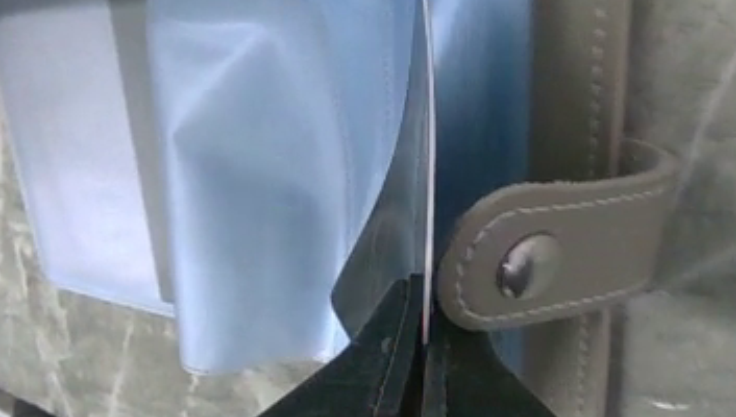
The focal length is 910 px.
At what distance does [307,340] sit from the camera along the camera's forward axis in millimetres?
203

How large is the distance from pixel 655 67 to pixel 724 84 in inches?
0.43

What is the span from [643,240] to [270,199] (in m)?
0.081

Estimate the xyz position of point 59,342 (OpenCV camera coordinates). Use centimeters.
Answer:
(-9.0, 4.0, 28.0)

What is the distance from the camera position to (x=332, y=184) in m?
0.178

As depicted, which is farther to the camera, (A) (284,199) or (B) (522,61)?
(A) (284,199)

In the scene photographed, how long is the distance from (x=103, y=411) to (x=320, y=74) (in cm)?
15.7

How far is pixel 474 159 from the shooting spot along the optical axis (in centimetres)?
14.6

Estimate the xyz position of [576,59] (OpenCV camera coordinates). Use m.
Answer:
(0.033, -0.024, 0.140)

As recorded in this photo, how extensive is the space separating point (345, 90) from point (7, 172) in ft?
0.438

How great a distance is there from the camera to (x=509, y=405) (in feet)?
0.296

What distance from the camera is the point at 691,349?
15.4cm

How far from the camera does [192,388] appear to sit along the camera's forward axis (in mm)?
248

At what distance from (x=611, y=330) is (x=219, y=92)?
8.7cm

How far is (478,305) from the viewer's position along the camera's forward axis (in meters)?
0.119

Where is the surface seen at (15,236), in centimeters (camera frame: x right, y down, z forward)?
(-9.9, 0.8, 27.0)

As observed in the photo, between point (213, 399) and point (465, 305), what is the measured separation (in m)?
0.143

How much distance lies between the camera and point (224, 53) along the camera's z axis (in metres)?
0.177

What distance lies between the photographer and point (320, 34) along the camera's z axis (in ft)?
0.540
